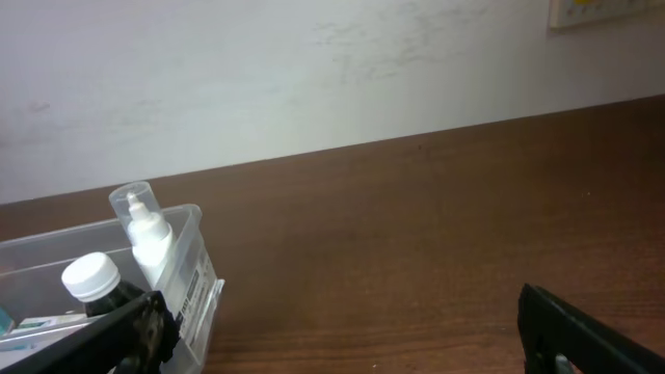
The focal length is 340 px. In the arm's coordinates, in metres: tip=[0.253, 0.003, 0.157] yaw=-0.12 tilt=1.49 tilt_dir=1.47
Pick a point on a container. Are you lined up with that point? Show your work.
Container: pixel (35, 256)
Going straight down, the gripper lands: below the image
Offset right in the image ≈ -0.312 m
Offset up in the image ≈ 0.185 m
Image right, in the arm's axes = (cos(yaw), sin(yaw)) = (cos(-0.12), sin(-0.12)) = (0.993, -0.120)
Image up, in the arm's axes = (-sin(yaw), cos(yaw)) = (0.120, 0.993)
Move = offset right * image right + offset up * image up = -0.312 * (0.993, -0.120) + 0.185 * (0.120, 0.993) = (-0.288, 0.221) m
Target = tip + move = (0.253, 0.003) + (-0.288, 0.221) = (-0.035, 0.224) m
Length of the move = sqrt((-0.288)^2 + 0.221^2) = 0.363 m
Lined up (within 0.02 m)? 0.363 >= 0.02, so no
